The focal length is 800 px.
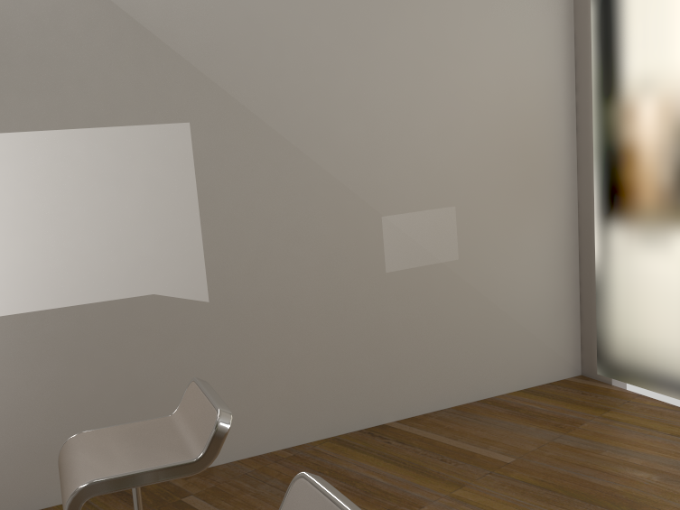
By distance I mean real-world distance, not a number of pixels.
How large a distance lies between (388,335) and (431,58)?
1482 mm

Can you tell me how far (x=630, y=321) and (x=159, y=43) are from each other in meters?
2.91

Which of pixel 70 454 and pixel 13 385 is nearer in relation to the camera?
pixel 70 454

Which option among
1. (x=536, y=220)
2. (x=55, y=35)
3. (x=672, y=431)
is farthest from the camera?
(x=536, y=220)

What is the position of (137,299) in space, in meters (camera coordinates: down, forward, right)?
(0.20, 3.65, -0.92)

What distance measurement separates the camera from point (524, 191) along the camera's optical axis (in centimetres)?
458

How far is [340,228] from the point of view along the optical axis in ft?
13.4

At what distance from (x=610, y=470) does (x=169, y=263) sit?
2.20 meters

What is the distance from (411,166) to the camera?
4.23 metres

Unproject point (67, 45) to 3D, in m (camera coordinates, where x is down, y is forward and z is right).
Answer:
(-0.89, 3.41, -1.15)

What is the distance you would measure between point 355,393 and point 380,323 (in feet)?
1.27

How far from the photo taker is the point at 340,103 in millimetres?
4003

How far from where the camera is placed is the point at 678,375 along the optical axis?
13.9 ft

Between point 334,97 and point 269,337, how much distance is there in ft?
4.05

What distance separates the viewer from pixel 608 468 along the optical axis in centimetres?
357

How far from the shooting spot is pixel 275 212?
391 cm

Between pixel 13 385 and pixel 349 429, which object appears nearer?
pixel 13 385

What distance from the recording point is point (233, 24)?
12.2 feet

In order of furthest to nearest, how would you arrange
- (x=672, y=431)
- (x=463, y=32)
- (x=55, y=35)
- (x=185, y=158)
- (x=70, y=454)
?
1. (x=463, y=32)
2. (x=672, y=431)
3. (x=185, y=158)
4. (x=55, y=35)
5. (x=70, y=454)

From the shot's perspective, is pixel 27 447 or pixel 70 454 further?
pixel 27 447

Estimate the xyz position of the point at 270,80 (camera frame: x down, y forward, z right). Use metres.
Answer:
(-0.83, 3.83, -0.33)

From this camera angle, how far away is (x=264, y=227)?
12.8 ft

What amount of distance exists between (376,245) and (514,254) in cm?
91
